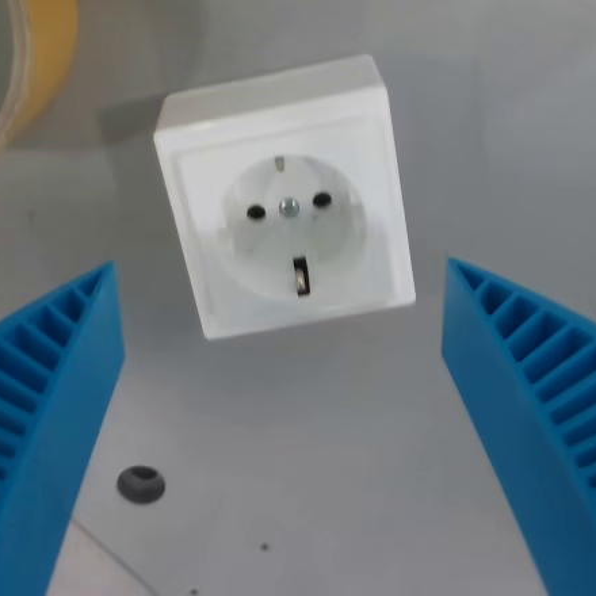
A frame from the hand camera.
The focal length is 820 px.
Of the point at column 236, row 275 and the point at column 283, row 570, the point at column 236, row 275 is higher.
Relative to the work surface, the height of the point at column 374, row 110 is 5 centimeters.
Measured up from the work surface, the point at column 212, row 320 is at 5 centimeters.
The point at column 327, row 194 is 3 centimeters above the work surface.
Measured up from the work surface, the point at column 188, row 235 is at 5 centimeters.
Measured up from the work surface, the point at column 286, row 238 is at 3 centimeters.
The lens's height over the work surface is 25 centimeters.
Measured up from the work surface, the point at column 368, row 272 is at 5 centimeters.
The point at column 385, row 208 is 5 centimeters above the work surface.
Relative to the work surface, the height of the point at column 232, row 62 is 0 centimeters.
